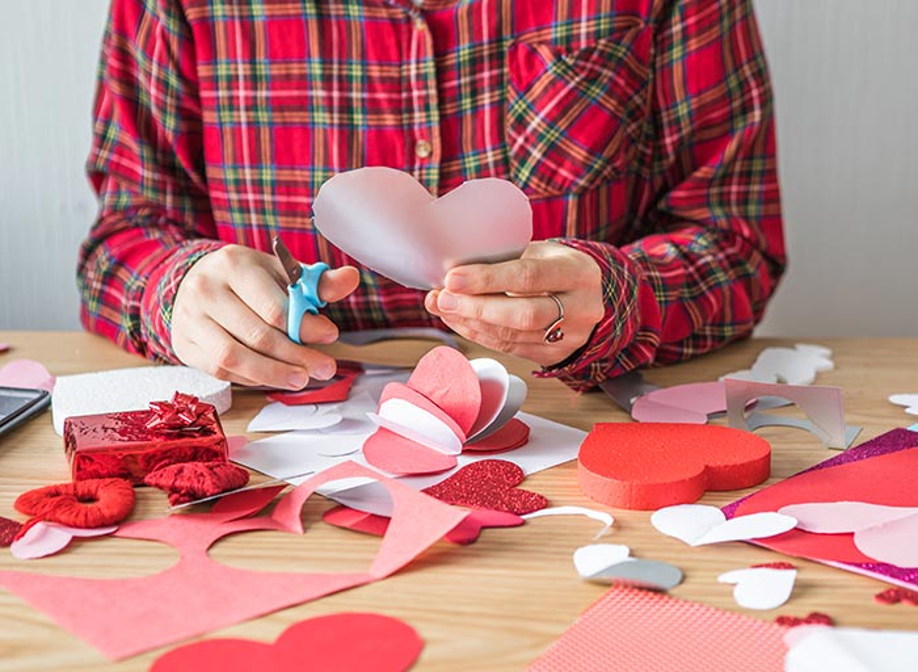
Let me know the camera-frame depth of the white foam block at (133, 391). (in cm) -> 113.3 centimetres.
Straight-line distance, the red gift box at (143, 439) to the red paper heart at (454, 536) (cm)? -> 20.9 centimetres.
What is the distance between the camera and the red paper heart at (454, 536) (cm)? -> 91.0 centimetres.
